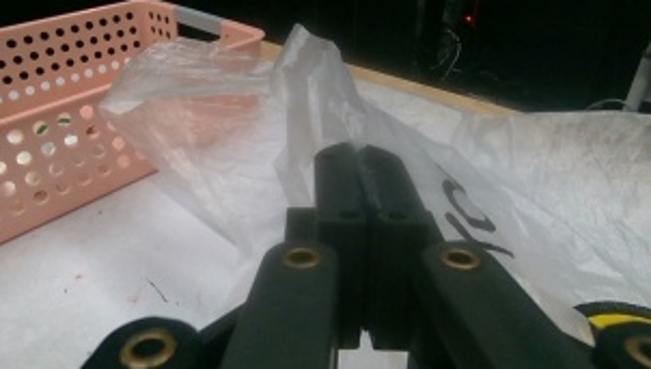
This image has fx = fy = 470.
From the lens, the surface at (311,16) is about 1.538 meters away.
The distance from the pink perforated basket @ (1,63) to the surface at (330,229) is 0.481 meters.
In camera coordinates, the surface at (39,76) has a depth of 0.451 meters.
The pink perforated basket @ (1,63) is at a depth of 0.429 meters.
